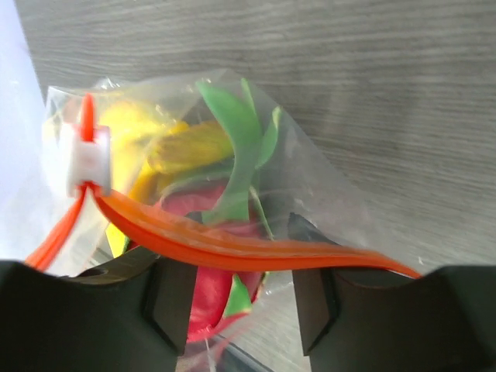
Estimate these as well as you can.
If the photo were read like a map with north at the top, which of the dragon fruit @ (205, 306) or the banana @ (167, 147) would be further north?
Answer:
The banana.
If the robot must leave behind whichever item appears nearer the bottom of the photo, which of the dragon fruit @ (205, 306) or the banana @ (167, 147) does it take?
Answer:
The banana.
